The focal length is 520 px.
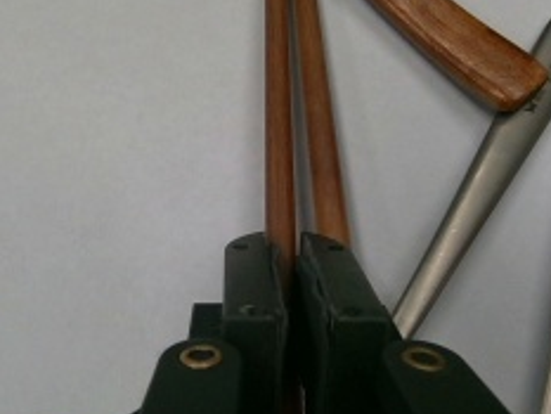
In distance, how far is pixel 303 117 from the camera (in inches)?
5.31

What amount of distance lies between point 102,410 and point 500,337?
0.290 ft

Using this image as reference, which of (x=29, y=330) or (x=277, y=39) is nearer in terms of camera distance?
(x=29, y=330)

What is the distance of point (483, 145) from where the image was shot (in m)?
0.134

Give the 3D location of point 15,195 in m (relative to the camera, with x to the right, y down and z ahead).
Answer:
(-0.065, -0.003, 0.124)

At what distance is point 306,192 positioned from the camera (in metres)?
0.118

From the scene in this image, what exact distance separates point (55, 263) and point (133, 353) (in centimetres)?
2.9

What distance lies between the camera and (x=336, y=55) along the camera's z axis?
5.59 inches

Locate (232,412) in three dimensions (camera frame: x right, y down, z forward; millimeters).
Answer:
(-5, 24, 57)

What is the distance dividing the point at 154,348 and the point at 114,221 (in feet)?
0.107

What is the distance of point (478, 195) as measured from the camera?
12.8cm

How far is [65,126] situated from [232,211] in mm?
51

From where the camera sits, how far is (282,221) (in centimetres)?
10.1

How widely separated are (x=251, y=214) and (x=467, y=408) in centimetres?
6.5

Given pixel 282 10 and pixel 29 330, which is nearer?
pixel 29 330

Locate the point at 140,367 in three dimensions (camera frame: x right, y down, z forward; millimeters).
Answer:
(-30, 36, 110)

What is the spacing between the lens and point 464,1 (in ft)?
0.494

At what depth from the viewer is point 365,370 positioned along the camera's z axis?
74 millimetres

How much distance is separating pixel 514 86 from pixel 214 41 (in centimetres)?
7.8

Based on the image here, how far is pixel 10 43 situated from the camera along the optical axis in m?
0.140
